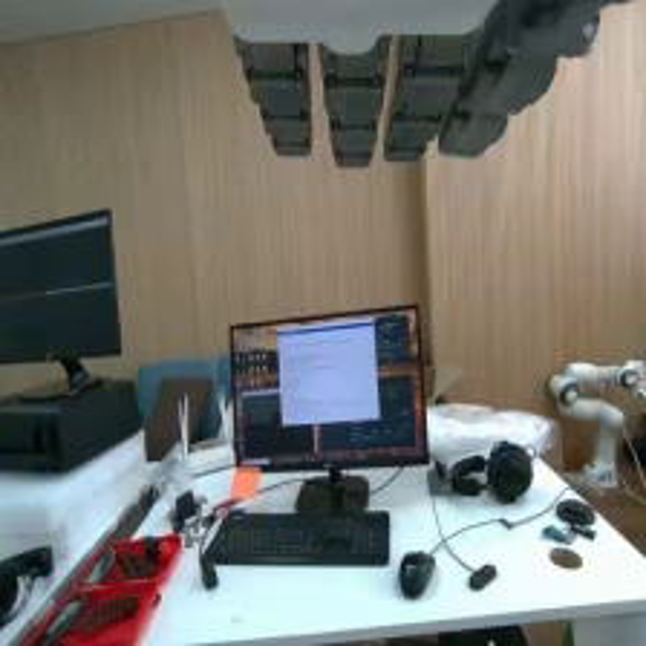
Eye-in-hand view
Would you say the mouse at x=416, y=575 lies more than 2 meters from where the camera is? Return a boolean.
false
Would you say the black keyboard at x=301, y=537 lies more than 0.5 meters from where the camera is? Return a boolean.
true
Would you say the white desk at x=526, y=586 lies more than 2 meters from where the camera is? Return a boolean.
false
Would you say point x=47, y=214 lies more than 1.1 meters from where the camera is? Return a boolean.
true
Would you say the lit monitor at x=327, y=390 lies more than 3 meters from where the camera is? Return a boolean.
false
Would you say point x=203, y=555 lies more than 1.3 meters from where the camera is? Return a boolean.
false
Of point x=286, y=272 and point x=93, y=226, which one is farther from the camera?
point x=286, y=272
What's the straight distance from point x=47, y=214 over to point x=223, y=90 in meters?
1.408
